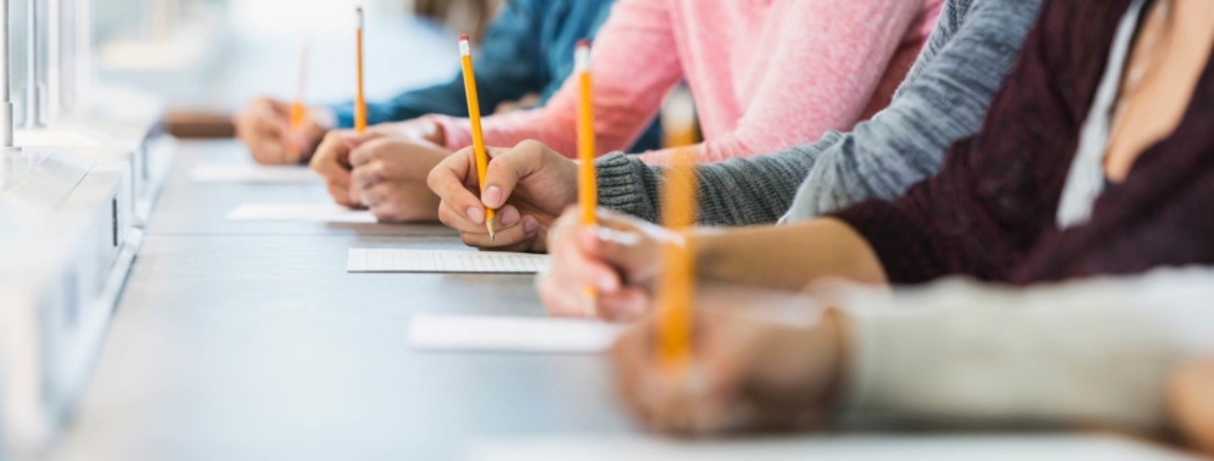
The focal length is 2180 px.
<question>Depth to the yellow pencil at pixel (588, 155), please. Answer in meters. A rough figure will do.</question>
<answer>1.38 m</answer>
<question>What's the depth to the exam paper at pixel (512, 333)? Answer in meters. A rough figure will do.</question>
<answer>1.41 m</answer>
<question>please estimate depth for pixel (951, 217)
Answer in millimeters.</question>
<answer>1499 mm</answer>
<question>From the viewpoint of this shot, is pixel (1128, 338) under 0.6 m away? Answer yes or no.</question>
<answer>No</answer>
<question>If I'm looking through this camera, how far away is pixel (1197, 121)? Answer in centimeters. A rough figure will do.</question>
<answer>133 cm</answer>
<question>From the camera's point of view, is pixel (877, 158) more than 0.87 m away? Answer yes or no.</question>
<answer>Yes</answer>
